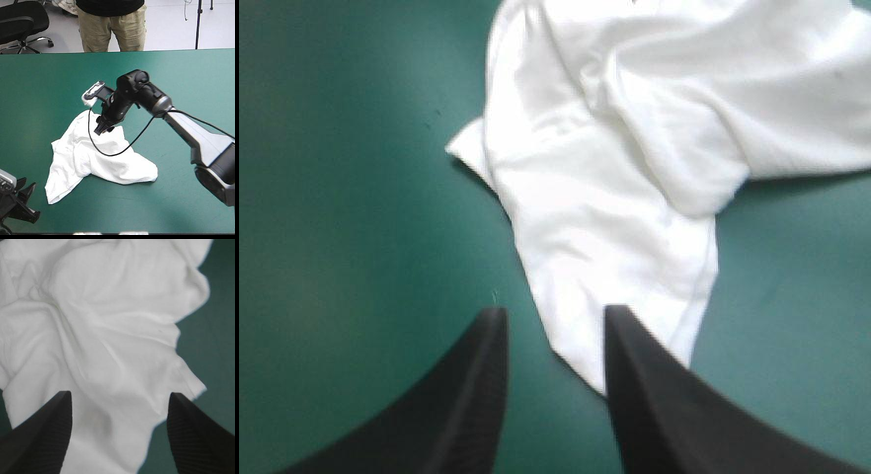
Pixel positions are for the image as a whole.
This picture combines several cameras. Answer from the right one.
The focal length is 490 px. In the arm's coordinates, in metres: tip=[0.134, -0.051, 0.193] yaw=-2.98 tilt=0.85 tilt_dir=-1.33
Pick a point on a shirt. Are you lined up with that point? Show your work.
Shirt: at (614, 268)
Where the gripper would land if lowered vertically: (583, 402)
Error right in the image ≈ 0.021 m
Error up in the image ≈ 0.066 m
Image right, in the arm's axes = (cos(yaw), sin(yaw)) = (cos(-2.98), sin(-2.98)) = (-0.987, -0.161)
Image up, in the arm's axes = (-sin(yaw), cos(yaw)) = (0.161, -0.987)
Move = error right * image right + error up * image up = 0.021 * (-0.987, -0.161) + 0.066 * (0.161, -0.987) = (-0.010, -0.069) m
Target = tip + move = (0.134, -0.051) + (-0.010, -0.069) = (0.124, -0.120) m
Length of the move = sqrt((-0.010)^2 + (-0.069)^2) = 0.070 m
Lined up (within 0.02 m)? 0.070 >= 0.02, so no
